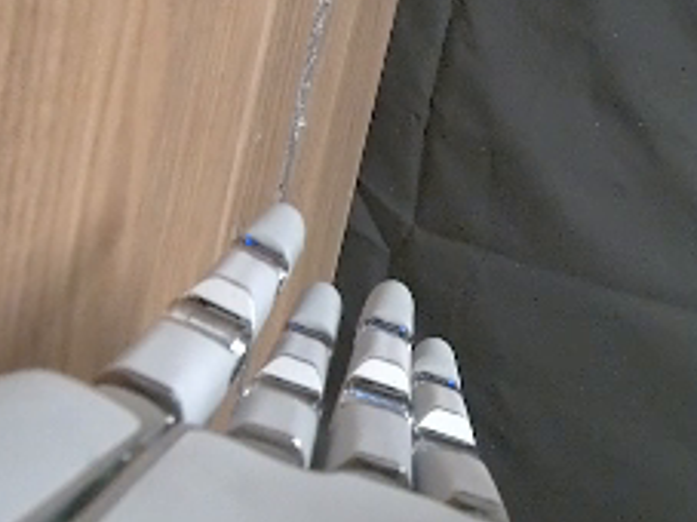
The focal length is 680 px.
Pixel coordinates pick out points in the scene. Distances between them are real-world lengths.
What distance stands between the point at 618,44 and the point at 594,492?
40.3 centimetres

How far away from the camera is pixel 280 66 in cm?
33.9

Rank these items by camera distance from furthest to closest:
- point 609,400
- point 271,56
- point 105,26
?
1. point 609,400
2. point 271,56
3. point 105,26

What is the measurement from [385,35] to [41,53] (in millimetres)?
473

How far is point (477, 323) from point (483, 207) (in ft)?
0.34

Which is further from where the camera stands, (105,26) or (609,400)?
(609,400)

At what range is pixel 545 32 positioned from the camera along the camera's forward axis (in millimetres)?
623

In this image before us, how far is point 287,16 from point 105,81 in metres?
0.15

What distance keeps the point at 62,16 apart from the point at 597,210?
54.6 centimetres

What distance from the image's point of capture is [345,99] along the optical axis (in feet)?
1.65

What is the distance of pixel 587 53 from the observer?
0.62 m

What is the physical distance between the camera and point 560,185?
0.63m

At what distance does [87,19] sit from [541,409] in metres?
0.56

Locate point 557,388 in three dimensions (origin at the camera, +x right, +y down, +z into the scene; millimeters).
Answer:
(207, 116, 641)

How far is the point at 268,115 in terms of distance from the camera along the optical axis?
0.34m

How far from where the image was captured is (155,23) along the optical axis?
0.21 meters

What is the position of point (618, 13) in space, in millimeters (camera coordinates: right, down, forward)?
(253, -212, 615)

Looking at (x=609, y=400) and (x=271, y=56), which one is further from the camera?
(x=609, y=400)

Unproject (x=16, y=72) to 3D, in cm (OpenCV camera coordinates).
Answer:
(-6.8, -3.6, 16.0)

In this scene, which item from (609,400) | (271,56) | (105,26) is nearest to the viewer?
(105,26)

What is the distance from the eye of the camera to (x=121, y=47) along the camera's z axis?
19.8 centimetres

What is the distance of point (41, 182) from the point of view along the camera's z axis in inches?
6.99
